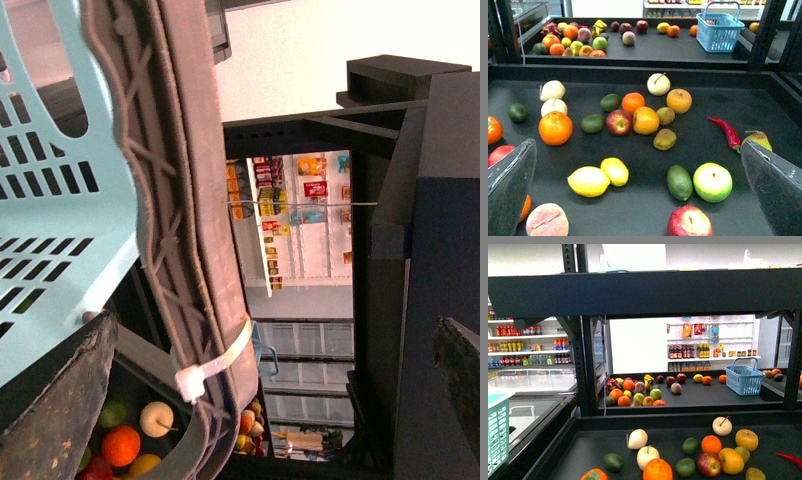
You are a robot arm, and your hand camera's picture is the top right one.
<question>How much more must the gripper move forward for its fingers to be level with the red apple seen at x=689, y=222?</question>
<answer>18.6 centimetres.</answer>
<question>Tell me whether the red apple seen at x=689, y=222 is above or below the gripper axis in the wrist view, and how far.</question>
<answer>Down 35.3 centimetres.</answer>
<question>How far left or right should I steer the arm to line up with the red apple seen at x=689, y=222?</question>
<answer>Right 12.3 centimetres.</answer>
